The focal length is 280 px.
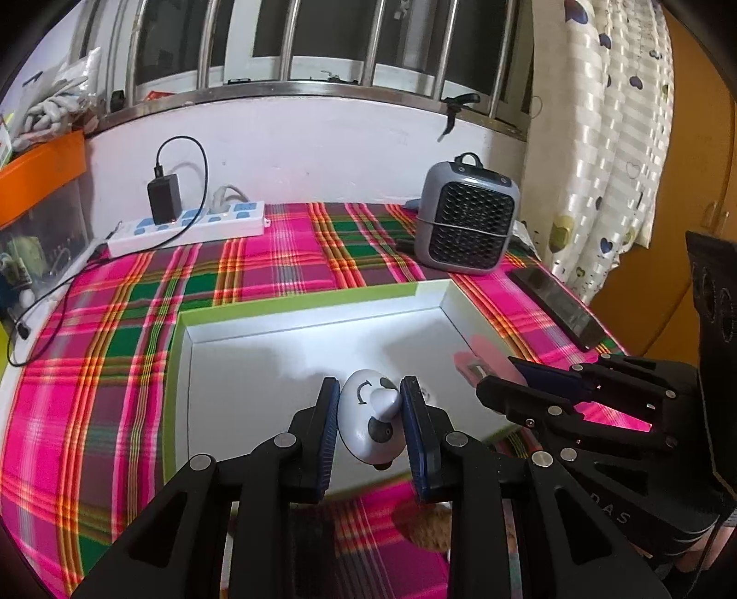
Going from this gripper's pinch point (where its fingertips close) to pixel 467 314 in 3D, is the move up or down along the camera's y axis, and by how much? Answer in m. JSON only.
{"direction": "up", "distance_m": 0.034}

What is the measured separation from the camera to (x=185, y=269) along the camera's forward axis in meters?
0.285

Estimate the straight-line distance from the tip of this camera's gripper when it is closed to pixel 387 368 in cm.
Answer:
9.0

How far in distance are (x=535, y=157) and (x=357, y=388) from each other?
540 mm

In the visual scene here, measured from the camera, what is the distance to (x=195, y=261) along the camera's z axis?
0.984 ft

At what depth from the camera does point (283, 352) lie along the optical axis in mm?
216

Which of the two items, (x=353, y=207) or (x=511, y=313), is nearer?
(x=511, y=313)

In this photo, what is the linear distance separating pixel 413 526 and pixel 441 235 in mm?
285

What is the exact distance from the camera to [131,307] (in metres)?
0.225

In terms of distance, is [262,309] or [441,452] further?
[262,309]

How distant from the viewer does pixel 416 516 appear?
13.3 centimetres

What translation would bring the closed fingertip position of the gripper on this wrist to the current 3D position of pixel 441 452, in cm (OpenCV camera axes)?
(2.2, 0.7, -5.6)

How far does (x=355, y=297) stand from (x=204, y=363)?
0.136 metres

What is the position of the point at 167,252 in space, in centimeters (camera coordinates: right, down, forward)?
(-27.5, -8.3, 31.2)

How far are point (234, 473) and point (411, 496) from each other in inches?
4.77

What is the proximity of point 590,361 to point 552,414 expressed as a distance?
238 millimetres

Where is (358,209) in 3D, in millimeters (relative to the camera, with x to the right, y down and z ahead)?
(-18, -180, 472)

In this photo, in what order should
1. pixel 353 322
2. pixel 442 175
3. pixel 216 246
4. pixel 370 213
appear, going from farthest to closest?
pixel 370 213 > pixel 216 246 > pixel 442 175 > pixel 353 322

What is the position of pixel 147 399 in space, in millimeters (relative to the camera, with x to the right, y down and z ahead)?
(-168, 66, 160)

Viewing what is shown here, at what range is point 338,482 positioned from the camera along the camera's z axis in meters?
0.147

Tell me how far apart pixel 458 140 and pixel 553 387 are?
518 millimetres

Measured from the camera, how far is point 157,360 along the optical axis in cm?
18.6

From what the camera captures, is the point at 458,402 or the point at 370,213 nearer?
the point at 458,402

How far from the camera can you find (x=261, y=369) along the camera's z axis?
20.1 centimetres

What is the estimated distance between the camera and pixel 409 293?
0.254 metres

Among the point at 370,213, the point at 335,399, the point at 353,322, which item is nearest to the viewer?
the point at 335,399

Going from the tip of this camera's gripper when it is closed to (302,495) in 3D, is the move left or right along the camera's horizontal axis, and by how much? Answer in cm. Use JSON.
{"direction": "left", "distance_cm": 1.8}
